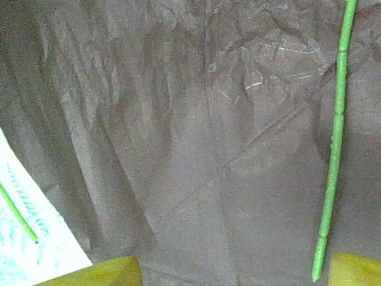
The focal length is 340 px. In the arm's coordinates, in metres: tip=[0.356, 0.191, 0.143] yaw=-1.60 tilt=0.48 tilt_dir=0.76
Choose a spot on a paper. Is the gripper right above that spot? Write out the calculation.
Paper: pixel (169, 108)
Spot straight below the gripper: (302, 177)
Offset right in the picture ~ -0.092 m
Offset up in the picture ~ 0.044 m
Picture right, in the arm's axes = (cos(yaw), sin(yaw)) = (cos(-1.60), sin(-1.60)) = (-0.029, -1.000)
Picture up, in the arm's axes = (-sin(yaw), cos(yaw)) = (1.000, -0.029)
Move = offset right * picture right + offset up * picture up = -0.092 * (-0.029, -1.000) + 0.044 * (1.000, -0.029) = (0.047, 0.091) m
Target = tip + move = (0.356, 0.191) + (0.047, 0.091) = (0.403, 0.282) m
Length of the move = sqrt(0.047**2 + 0.091**2) = 0.102 m
Lined up (within 0.02 m)? 0.102 >= 0.02, so no
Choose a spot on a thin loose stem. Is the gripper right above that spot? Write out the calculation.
Thin loose stem: pixel (0, 188)
Spot straight below the gripper: (302, 177)
Offset right in the picture ~ -0.276 m
Offset up in the picture ~ -0.025 m
Picture right, in the arm's axes = (cos(yaw), sin(yaw)) = (cos(-1.60), sin(-1.60)) = (-0.029, -1.000)
Picture up, in the arm's axes = (-sin(yaw), cos(yaw)) = (1.000, -0.029)
Move = offset right * picture right + offset up * picture up = -0.276 * (-0.029, -1.000) + (-0.025) * (1.000, -0.029) = (-0.017, 0.277) m
Target = tip + move = (0.356, 0.191) + (-0.017, 0.277) = (0.339, 0.468) m
Length of the move = sqrt((-0.017)**2 + 0.277**2) = 0.278 m
Lined up (within 0.02 m)? 0.278 >= 0.02, so no
